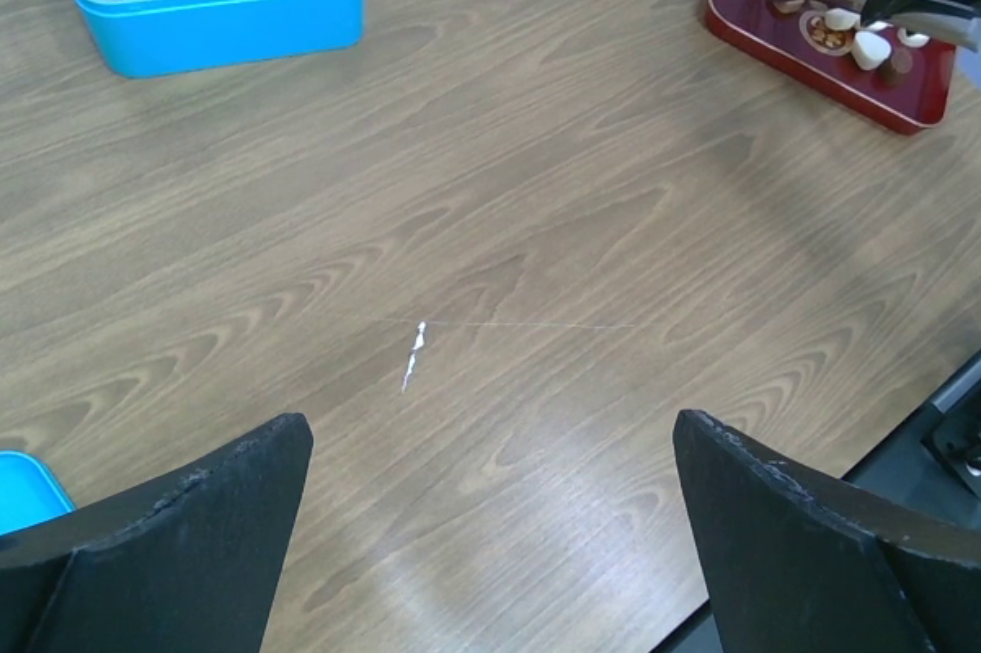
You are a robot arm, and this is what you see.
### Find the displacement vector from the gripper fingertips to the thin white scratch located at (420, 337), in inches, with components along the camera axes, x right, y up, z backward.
(-1.9, 1.1, -10.5)

